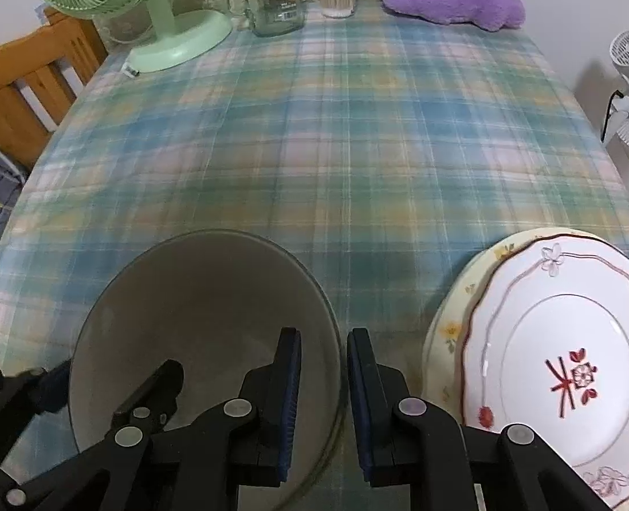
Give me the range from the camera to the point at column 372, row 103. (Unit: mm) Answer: About 336 mm
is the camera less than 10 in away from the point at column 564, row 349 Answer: Yes
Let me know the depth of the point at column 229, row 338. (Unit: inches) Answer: About 5.6 in
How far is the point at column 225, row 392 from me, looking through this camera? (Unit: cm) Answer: About 14.8 cm
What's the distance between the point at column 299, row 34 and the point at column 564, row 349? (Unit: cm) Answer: About 47.6 cm
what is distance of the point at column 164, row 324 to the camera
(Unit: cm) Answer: About 14.4 cm
